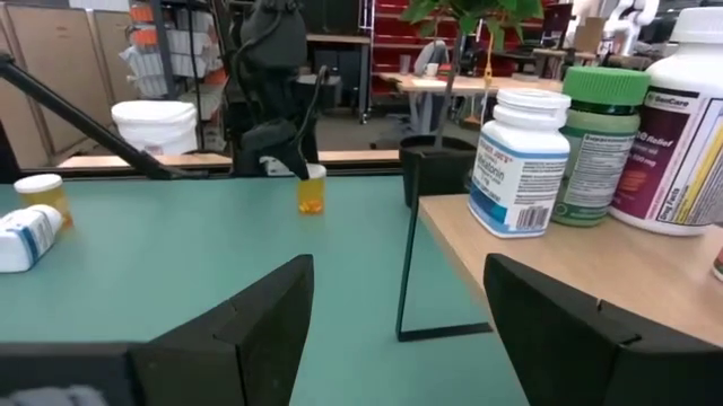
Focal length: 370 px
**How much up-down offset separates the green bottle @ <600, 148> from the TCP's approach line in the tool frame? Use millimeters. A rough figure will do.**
Up 11 mm.

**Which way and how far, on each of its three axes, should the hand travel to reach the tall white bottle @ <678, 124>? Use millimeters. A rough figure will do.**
Right 172 mm / up 25 mm / forward 117 mm.

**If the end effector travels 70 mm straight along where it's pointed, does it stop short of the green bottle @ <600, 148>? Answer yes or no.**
Yes.

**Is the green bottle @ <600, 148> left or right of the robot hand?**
Right.

